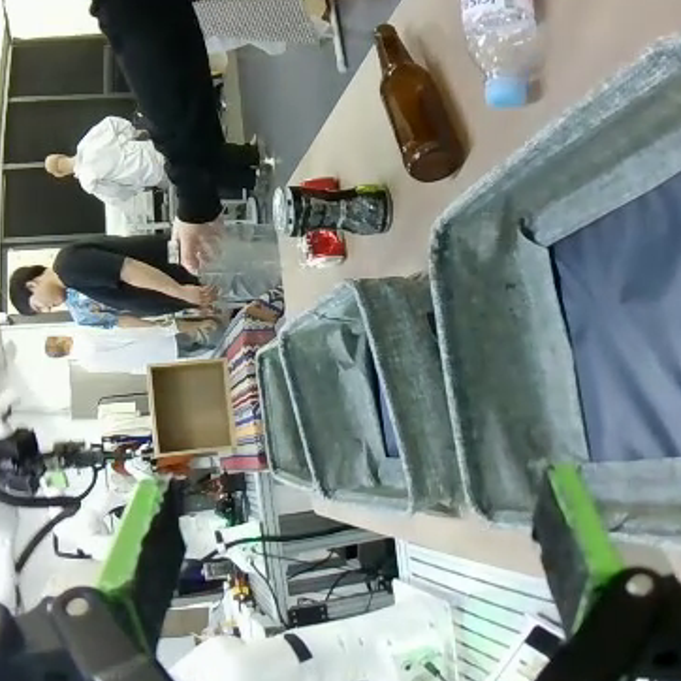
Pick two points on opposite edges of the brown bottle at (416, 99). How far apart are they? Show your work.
True span: about 5.4 cm
Endpoints: (386, 110), (439, 92)
Apparent span = sqrt((439 - 386)^2 + (110 - 92)^2) = 56 px
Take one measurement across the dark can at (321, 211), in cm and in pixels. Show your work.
True span: about 13.6 cm
Endpoints: (273, 211), (392, 211)
Apparent span = 392 - 273 = 119 px
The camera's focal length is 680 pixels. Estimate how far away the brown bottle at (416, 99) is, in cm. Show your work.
Depth = focal length * true span / apparent span = 680 * 5.4 / 56 = 65.6 cm
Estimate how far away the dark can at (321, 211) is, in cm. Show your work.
Depth = focal length * true span / apparent span = 680 * 13.6 / 119 = 77.7 cm
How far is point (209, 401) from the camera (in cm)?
284.2
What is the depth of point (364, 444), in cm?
83.9
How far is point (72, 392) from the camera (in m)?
5.425
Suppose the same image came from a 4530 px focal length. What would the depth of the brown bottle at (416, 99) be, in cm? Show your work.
Depth = focal length * true span / apparent span = 4530 * 5.4 / 56 = 436.8 cm
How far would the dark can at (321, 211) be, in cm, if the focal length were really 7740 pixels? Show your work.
Depth = focal length * true span / apparent span = 7740 * 13.6 / 119 = 884.6 cm
